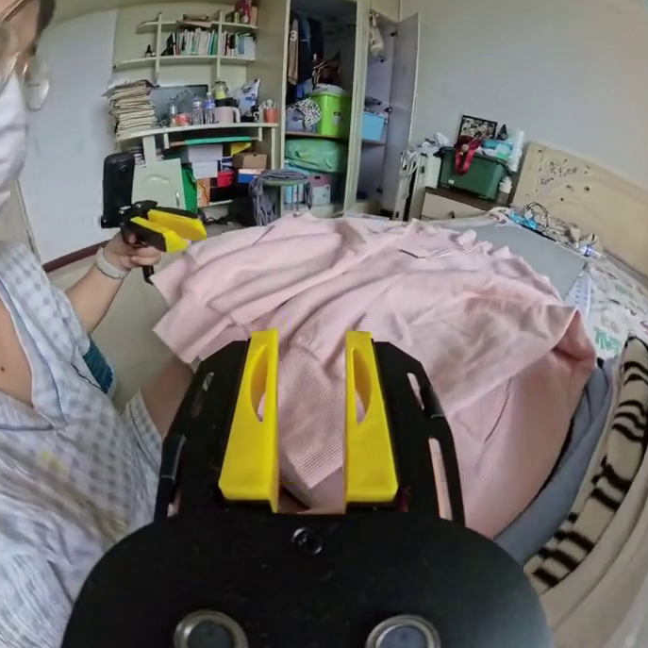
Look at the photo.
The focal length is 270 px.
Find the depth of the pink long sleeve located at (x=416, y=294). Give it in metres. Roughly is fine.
Somewhere near 0.30 m.
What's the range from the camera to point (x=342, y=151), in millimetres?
Its depth is about 1990 mm.
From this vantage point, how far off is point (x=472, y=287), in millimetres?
315 mm.
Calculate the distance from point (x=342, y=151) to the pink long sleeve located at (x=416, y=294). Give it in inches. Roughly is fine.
Around 87 in, point to point.
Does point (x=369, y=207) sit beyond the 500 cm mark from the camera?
no
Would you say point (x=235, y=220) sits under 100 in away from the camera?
yes
